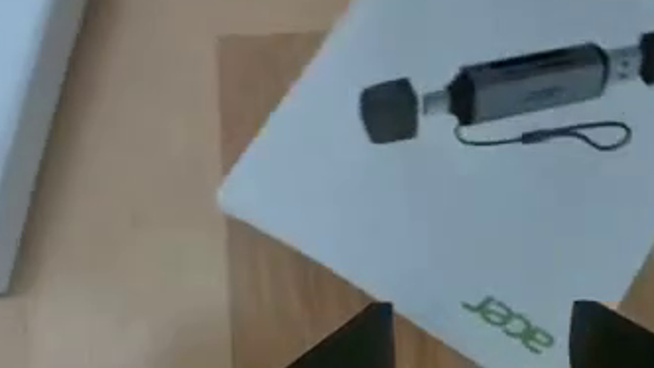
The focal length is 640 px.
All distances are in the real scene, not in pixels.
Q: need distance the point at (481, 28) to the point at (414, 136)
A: 32 mm.
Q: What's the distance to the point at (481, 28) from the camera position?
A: 152 mm.
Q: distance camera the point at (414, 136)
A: 148 mm.
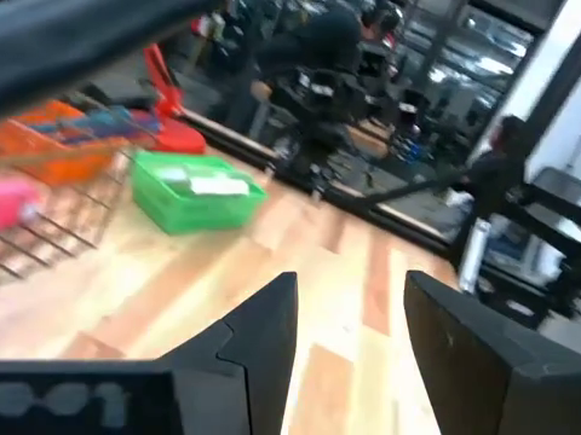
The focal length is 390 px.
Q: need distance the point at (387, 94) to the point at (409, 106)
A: 48 mm.
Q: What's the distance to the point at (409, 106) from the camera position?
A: 627 mm.
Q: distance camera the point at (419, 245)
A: 787 mm.
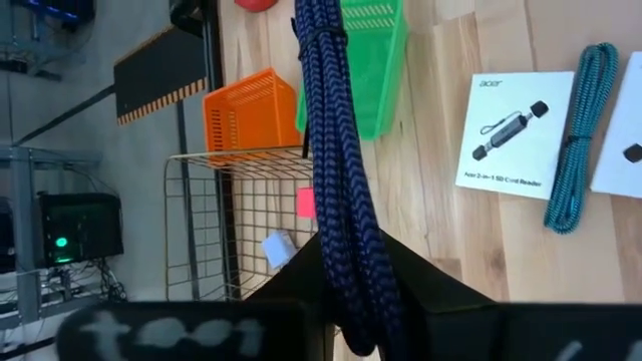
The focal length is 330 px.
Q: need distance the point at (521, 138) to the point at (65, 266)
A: 3003 mm.
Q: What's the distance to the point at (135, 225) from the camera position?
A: 2465 mm.
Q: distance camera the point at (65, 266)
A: 2365 mm.
